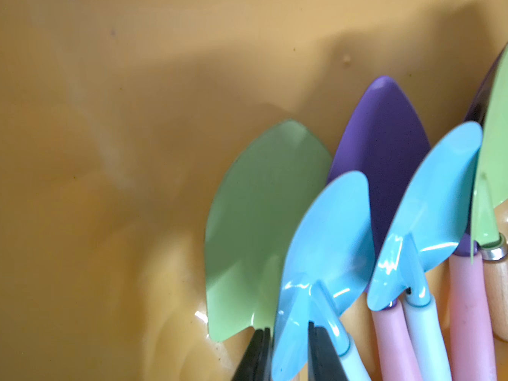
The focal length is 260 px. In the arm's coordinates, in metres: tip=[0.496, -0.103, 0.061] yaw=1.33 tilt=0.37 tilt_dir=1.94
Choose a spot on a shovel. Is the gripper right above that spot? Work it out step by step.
Shovel: pixel (273, 183)
Where the gripper would land: (281, 333)
Error right in the picture ~ 0.006 m (measured in the arm's xy plane; from this camera angle, the point appears left of the landing spot)
Error up in the picture ~ 0.051 m
Picture right, in the arm's axes = (cos(yaw), sin(yaw)) = (cos(1.33), sin(1.33)) = (0.238, 0.971)
Picture up, in the arm's axes = (-sin(yaw), cos(yaw)) = (-0.971, 0.238)
Move = error right * picture right + error up * picture up = 0.006 * (0.238, 0.971) + 0.051 * (-0.971, 0.238) = (-0.048, 0.018) m
Goal = tip + move = (0.496, -0.103) + (-0.048, 0.018) = (0.448, -0.085) m
Length of the move = sqrt((-0.048)**2 + 0.018**2) = 0.051 m
Lined up (within 0.02 m)? 0.051 >= 0.02, so no
